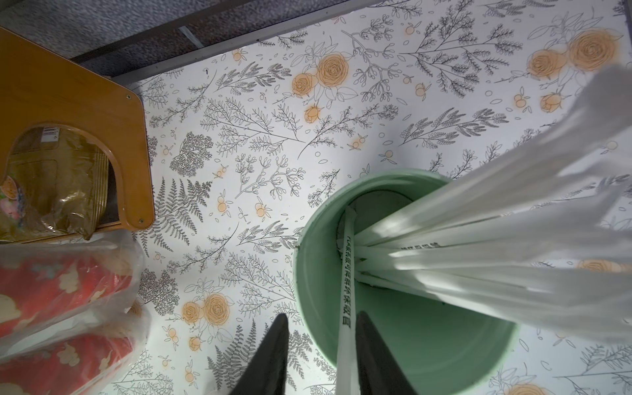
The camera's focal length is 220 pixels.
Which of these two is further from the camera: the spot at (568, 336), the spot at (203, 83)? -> the spot at (203, 83)
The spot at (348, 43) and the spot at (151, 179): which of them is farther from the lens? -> the spot at (151, 179)
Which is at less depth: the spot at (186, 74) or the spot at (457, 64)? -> the spot at (457, 64)
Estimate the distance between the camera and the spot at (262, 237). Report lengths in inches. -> ~11 inches
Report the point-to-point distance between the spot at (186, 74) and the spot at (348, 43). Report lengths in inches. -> ~9 inches
